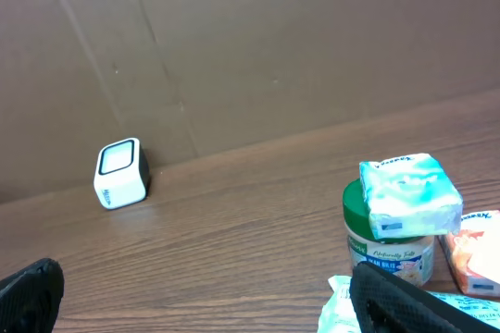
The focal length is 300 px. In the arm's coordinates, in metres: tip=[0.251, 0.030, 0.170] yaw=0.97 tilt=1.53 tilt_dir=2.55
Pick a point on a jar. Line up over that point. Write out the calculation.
Jar: pixel (401, 255)
Spot straight below the gripper: below the picture
Gap right in the picture ≈ 0.108 m
Gap up in the picture ≈ 0.095 m
Picture right, in the arm's axes = (cos(yaw), sin(yaw)) = (cos(0.97), sin(0.97)) = (0.565, 0.825)
Picture up, in the arm's axes = (-sin(yaw), cos(yaw)) = (-0.825, 0.565)
Move = gap right × picture right + gap up × picture up = 0.108 × (0.565, 0.825) + 0.095 × (-0.825, 0.565) = (-0.017, 0.143) m
Goal = tip + move = (0.251, 0.030) + (-0.017, 0.143) = (0.234, 0.173) m
Distance to move = √((-0.017)² + 0.143²) = 0.144 m
Lined up before moving (within 0.02 m)? 0.144 ≥ 0.02, so no
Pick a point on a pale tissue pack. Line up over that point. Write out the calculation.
Pale tissue pack: pixel (411, 195)
Spot straight below the gripper: below the picture
Gap right in the picture ≈ 0.119 m
Gap up in the picture ≈ 0.099 m
Picture right, in the arm's axes = (cos(yaw), sin(yaw)) = (cos(0.97), sin(0.97)) = (0.565, 0.825)
Picture up, in the arm's axes = (-sin(yaw), cos(yaw)) = (-0.825, 0.565)
Move = gap right × picture right + gap up × picture up = 0.119 × (0.565, 0.825) + 0.099 × (-0.825, 0.565) = (-0.014, 0.154) m
Goal = tip + move = (0.251, 0.030) + (-0.014, 0.154) = (0.237, 0.184) m
Distance to move = √((-0.014)² + 0.154²) = 0.155 m
Lined up before moving (within 0.02 m)? 0.155 ≥ 0.02, so no
